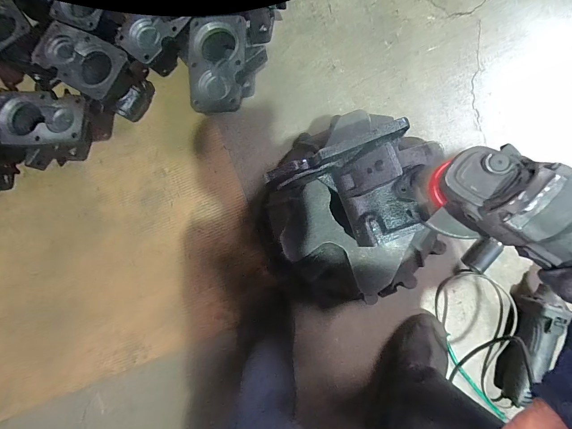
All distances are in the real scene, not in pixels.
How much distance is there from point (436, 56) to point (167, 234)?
71.9 cm

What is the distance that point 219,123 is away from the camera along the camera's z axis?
648 mm

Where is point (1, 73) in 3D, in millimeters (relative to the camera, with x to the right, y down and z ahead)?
(-691, -341, 678)

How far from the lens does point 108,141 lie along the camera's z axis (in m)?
0.669

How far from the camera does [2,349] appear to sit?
2.076 ft

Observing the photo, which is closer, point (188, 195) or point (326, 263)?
point (326, 263)

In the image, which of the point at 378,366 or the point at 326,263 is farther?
the point at 378,366

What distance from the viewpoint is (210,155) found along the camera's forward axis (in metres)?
0.640

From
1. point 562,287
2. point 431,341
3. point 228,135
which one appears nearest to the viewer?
point 562,287

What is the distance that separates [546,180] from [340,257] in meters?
0.285

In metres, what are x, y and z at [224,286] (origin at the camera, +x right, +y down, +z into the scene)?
(-0.134, 0.159, 0.614)

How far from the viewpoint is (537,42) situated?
1.996ft

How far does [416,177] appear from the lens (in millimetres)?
320

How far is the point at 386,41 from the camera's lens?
64.0cm

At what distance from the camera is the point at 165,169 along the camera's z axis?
0.646 metres

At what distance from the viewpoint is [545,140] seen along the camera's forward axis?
585 mm

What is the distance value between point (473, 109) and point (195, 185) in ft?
2.086

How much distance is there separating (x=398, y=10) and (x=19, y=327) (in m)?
1.133

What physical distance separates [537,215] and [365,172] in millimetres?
157

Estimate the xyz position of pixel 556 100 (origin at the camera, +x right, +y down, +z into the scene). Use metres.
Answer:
(0.574, -0.242, 0.593)

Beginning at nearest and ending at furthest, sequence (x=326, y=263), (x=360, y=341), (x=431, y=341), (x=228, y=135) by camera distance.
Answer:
(x=326, y=263), (x=431, y=341), (x=360, y=341), (x=228, y=135)

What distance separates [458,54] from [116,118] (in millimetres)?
800

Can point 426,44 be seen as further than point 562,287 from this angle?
Yes
